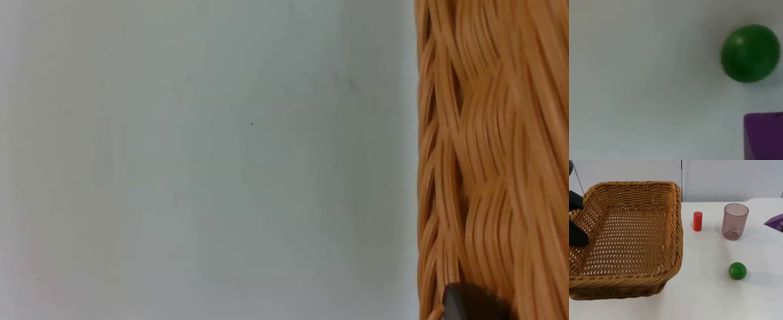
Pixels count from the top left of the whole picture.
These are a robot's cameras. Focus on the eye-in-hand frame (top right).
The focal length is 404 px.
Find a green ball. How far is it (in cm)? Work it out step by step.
Position in the image: (751, 52)
Endpoints: (721, 53), (780, 53)
Span in pixels = 780 - 721 = 59 px
Physical span ≈ 4.3 cm
Depth = focal length * physical span / span in pixels = 404 * 4.3 / 59 = 29.4 cm
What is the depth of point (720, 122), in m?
0.340
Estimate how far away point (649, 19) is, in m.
0.335
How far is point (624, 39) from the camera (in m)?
0.337
